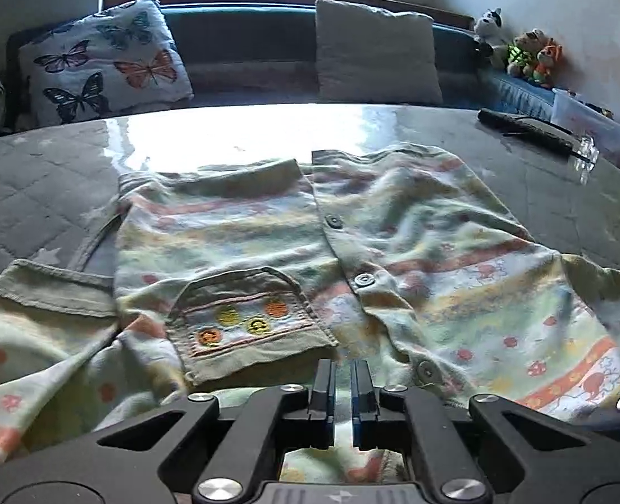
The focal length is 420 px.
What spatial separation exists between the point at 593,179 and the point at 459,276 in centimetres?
38.9

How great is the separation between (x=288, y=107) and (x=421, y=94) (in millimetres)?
1479

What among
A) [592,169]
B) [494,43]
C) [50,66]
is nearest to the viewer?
[592,169]

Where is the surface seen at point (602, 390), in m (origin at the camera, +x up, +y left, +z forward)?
(-0.072, -0.153, 0.171)

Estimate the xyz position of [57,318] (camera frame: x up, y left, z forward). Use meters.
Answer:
(-0.038, 0.155, 0.219)

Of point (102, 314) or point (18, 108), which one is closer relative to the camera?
point (102, 314)

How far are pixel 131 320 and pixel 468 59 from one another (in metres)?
2.245

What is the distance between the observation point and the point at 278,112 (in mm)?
523

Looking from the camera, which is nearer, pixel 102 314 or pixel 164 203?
pixel 102 314

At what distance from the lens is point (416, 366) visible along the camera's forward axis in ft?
0.642

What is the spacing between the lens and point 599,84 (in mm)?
1464

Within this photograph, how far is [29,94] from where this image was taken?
119.3 cm

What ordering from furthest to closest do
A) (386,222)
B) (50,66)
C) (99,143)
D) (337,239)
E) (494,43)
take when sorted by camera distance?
(494,43) > (50,66) > (99,143) > (386,222) > (337,239)

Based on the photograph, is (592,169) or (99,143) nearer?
(99,143)

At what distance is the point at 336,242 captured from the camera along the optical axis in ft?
0.974

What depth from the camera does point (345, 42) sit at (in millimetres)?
1692

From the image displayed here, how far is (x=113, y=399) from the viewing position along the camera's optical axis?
0.174m

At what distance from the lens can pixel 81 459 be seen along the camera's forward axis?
0.207 feet

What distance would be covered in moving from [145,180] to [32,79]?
1.366 m

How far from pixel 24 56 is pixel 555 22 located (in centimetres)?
240.4

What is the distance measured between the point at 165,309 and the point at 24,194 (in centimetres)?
22.7

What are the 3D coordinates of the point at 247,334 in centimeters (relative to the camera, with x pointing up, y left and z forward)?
(-4.5, 3.5, 22.3)

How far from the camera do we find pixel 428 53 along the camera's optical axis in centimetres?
178.5
